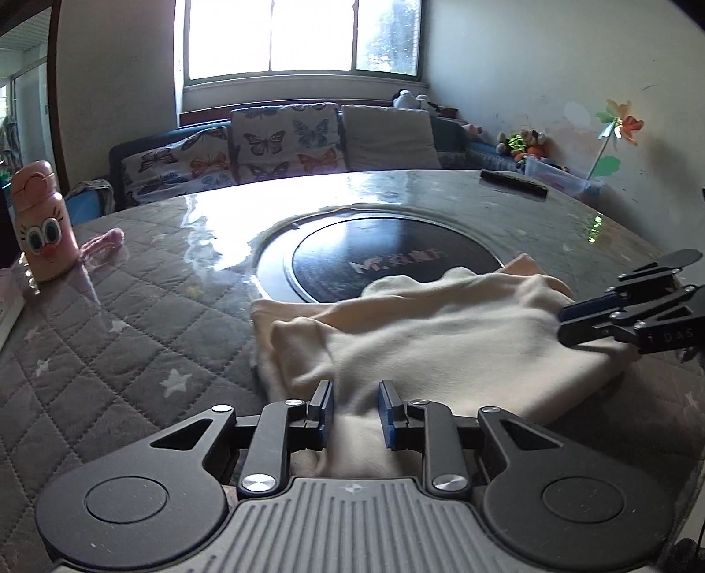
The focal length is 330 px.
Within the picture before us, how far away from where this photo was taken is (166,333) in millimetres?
228

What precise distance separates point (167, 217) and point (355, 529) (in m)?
0.505

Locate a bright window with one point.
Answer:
(300,39)

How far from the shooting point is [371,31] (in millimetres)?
2126

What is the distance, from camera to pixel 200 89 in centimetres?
183.9

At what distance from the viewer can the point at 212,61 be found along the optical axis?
1839mm

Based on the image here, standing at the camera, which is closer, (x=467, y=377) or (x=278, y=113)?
(x=467, y=377)

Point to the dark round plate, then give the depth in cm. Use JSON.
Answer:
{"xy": [396, 255], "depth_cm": 34.6}

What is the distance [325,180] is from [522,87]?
6.631 feet

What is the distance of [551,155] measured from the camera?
1626 mm

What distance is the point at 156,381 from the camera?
18.9 cm

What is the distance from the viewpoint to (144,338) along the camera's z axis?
0.728ft

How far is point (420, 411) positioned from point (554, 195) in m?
0.767

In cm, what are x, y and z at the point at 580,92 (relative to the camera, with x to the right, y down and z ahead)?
(130.4, -125.9, 124.3)

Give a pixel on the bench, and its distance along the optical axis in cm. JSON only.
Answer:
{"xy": [131, 330], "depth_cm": 22.7}

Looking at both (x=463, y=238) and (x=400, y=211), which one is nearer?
(x=463, y=238)

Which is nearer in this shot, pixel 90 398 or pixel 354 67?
pixel 90 398

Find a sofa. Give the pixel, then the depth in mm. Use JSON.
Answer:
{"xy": [287, 142], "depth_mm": 1591}

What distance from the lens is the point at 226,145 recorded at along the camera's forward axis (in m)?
1.499

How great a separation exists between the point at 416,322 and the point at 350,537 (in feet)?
0.625

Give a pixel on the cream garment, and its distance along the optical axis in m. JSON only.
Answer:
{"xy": [441, 334], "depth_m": 0.218}

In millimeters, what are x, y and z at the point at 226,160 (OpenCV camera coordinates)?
(-686, -790, 1521)
